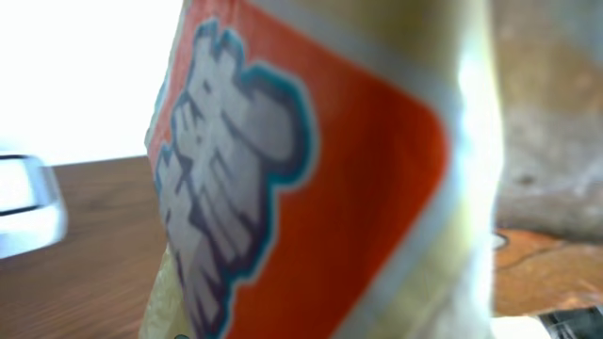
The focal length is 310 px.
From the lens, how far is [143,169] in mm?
635

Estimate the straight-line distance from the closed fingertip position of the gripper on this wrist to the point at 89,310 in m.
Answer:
0.456

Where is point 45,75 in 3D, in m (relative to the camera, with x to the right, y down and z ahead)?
(-0.360, -0.131, 0.422)

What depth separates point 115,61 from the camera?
18.71 inches

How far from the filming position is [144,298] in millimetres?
460

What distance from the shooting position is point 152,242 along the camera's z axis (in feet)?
1.745

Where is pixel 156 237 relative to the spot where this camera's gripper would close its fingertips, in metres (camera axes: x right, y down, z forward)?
(-0.260, 0.087, 0.447)

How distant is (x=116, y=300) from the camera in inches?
17.15

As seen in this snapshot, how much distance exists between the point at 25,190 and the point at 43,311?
159 mm

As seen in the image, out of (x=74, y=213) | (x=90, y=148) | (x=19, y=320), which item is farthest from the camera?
(x=90, y=148)

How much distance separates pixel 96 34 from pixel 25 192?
237 mm

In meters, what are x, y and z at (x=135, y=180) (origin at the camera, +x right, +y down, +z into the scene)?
(-0.335, 0.021, 0.605)

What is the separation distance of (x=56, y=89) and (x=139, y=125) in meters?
0.165

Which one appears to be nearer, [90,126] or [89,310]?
[89,310]

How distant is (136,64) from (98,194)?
238 millimetres

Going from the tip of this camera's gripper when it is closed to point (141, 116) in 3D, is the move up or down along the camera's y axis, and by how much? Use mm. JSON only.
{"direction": "up", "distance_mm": 137}

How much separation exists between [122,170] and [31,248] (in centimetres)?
21.6

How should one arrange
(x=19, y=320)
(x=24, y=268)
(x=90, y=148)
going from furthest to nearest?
1. (x=90, y=148)
2. (x=24, y=268)
3. (x=19, y=320)

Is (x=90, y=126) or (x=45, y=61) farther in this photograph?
(x=90, y=126)

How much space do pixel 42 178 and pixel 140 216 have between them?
166 millimetres

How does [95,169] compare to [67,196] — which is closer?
[67,196]

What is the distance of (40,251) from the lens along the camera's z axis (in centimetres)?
42.7

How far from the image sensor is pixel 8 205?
385 millimetres

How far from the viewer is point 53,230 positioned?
16.73 inches

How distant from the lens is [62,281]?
417 millimetres

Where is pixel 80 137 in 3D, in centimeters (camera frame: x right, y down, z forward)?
(-39.0, -5.6, 53.0)
